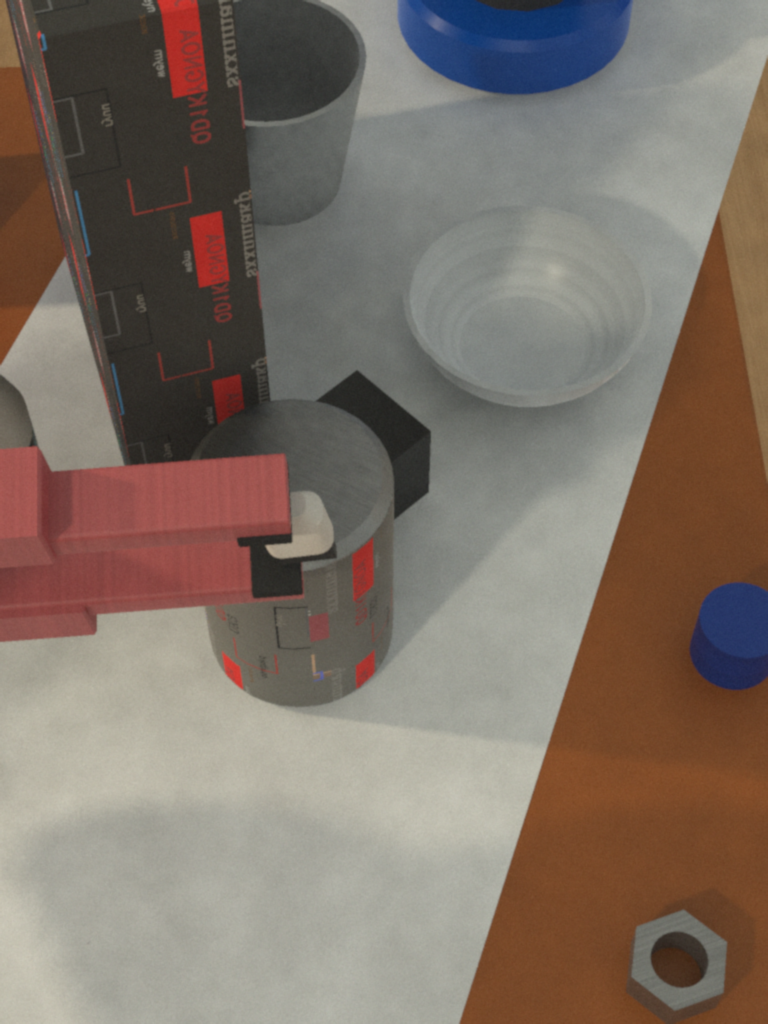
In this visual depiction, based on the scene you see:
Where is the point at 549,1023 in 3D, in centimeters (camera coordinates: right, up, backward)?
(5.9, -18.1, -60.9)

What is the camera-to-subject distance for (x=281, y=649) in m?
0.635

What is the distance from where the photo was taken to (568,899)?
0.634m

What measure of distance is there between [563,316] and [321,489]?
224 mm

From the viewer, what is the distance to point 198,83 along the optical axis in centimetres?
51.2

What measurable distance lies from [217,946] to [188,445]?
0.186 metres

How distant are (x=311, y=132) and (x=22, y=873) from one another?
34.2 cm

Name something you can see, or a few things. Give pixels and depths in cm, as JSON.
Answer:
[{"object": "cup", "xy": [292, 83], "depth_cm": 82.7}, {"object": "nut", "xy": [688, 941], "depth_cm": 61.4}]

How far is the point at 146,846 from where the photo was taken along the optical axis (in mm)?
645

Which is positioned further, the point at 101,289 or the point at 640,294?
the point at 640,294

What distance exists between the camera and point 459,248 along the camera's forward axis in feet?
2.548

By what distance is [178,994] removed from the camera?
0.614 m

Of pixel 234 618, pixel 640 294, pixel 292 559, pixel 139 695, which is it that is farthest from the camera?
pixel 640 294

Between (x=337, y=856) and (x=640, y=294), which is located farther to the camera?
(x=640, y=294)

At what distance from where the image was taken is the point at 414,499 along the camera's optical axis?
2.389 feet

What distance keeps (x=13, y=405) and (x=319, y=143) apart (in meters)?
0.207

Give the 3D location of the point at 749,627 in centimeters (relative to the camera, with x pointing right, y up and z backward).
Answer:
(14.2, -4.5, -66.7)

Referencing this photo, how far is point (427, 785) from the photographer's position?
65.9 cm
